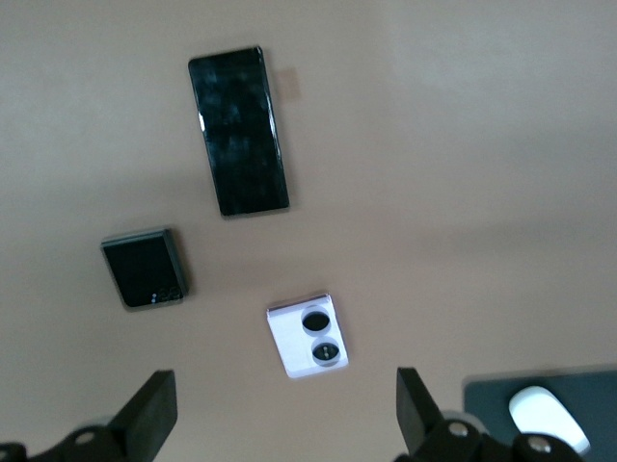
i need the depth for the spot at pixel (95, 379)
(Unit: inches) I'd say 18 inches.
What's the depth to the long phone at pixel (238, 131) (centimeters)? 37 centimeters, roughly.
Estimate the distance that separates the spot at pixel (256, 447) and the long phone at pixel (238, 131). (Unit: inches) Roughly 16 inches.
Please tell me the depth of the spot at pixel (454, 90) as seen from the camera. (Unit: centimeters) 36 centimeters or so.
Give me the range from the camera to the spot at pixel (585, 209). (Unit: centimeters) Around 40 centimeters.
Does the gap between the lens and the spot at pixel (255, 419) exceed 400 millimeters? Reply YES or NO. YES.
